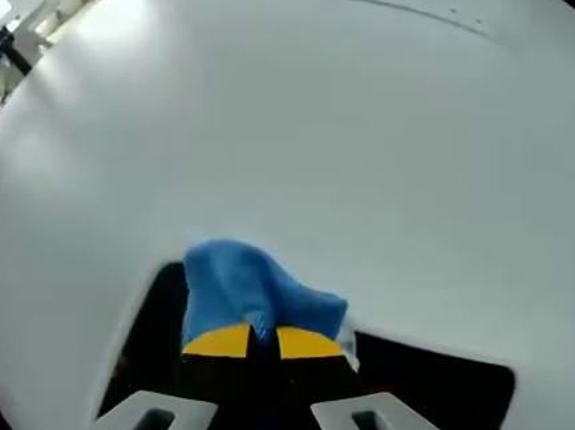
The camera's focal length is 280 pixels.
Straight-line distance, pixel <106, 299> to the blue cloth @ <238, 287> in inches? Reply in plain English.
The actual distance between pixel <106, 299> and the blue cloth @ <238, 287> is close to 4.1 inches.
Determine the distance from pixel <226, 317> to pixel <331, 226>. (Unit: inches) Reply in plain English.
Measured in 3D, the distance from pixel <226, 317> to pixel <331, 226> is 3.0 inches.
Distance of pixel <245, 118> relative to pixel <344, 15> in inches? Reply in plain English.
Measured in 3D, the distance from pixel <344, 15> to pixel <245, 118> is 6.8 inches.
